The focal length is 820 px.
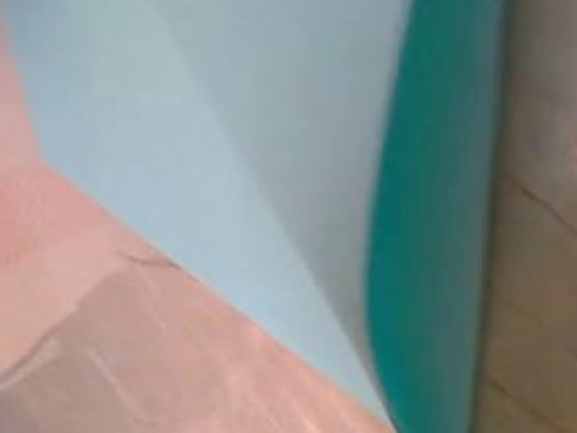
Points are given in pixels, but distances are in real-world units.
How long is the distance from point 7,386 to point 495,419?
0.221m

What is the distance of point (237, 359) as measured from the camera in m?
0.125

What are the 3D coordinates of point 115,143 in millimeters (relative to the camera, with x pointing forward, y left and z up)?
(122, 25, 11)

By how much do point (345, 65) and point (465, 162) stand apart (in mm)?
15

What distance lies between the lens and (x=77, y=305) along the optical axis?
0.572ft

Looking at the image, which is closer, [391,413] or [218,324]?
[391,413]

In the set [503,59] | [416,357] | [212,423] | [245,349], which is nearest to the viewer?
[503,59]

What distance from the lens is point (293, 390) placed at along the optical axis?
0.114 metres

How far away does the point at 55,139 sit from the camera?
0.458 feet

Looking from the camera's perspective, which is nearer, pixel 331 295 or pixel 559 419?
pixel 559 419

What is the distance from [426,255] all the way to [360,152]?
12 mm

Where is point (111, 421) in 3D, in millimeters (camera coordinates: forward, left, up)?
(197, 40, -48)

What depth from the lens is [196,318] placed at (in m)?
0.130

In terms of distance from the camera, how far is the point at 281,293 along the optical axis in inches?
4.11

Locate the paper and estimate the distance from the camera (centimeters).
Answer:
(268, 17), 8.0 centimeters

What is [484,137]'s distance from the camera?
0.065 metres

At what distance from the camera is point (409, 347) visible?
8.7cm
